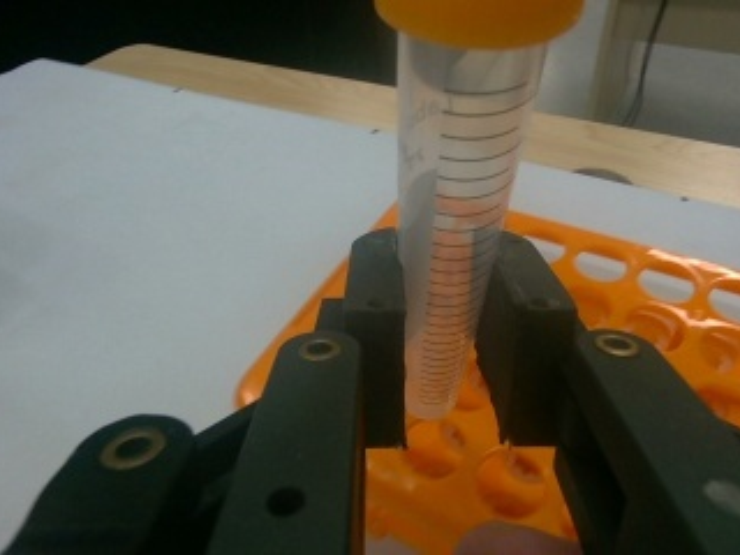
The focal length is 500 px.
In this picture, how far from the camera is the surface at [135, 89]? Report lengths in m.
About 0.454 m.

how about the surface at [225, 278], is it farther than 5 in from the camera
Yes.

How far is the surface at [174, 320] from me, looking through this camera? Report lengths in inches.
About 9.9 in.

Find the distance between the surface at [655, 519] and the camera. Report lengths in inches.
About 1.9 in.

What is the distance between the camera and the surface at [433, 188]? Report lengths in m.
About 0.071 m.

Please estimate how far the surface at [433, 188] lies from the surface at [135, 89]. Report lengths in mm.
About 465 mm.

